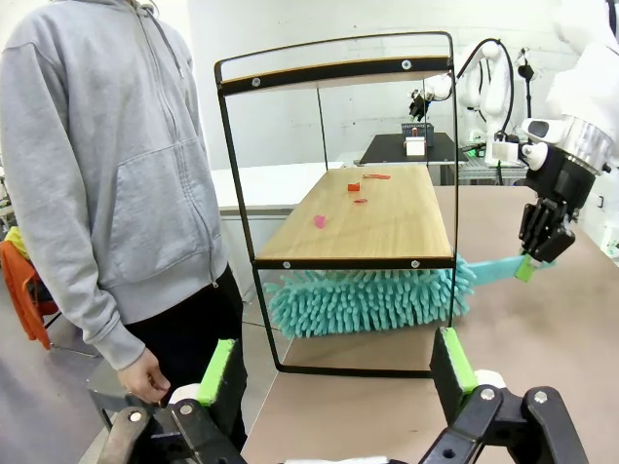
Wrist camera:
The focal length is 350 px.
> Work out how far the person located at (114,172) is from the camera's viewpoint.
47.0 centimeters
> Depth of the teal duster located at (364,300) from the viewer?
46.0 centimeters
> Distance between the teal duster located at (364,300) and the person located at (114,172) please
40.8 centimeters
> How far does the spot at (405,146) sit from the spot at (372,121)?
137.1 centimeters
